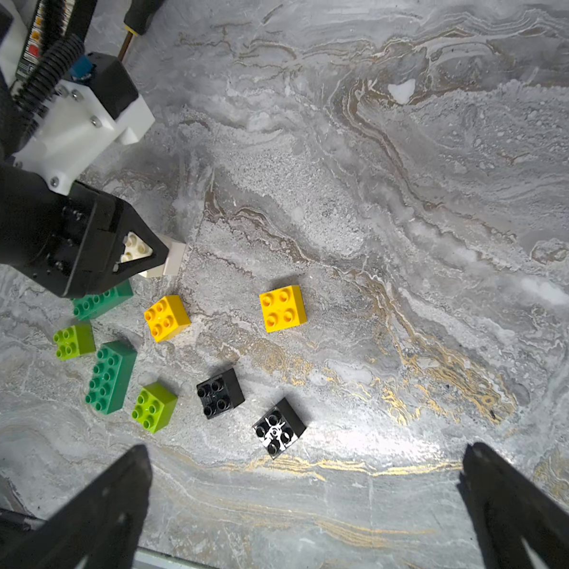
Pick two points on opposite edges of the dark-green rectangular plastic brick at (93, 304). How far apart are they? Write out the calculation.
Actual size ≈ 6.7 cm
Edge pixels: (73, 312), (132, 291)
Apparent size = √((132 − 73)² + (312 − 291)²) = 63 px
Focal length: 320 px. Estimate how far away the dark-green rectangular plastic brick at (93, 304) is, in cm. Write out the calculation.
Depth = focal length × actual size ÷ apparent size = 320 × 6.7 ÷ 63 = 34.0 cm
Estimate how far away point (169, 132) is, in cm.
33.8
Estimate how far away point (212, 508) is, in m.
0.313
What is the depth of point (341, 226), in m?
0.277
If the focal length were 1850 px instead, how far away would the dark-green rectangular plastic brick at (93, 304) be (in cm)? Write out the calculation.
Depth = focal length × actual size ÷ apparent size = 1850 × 6.7 ÷ 63 = 196.7 cm
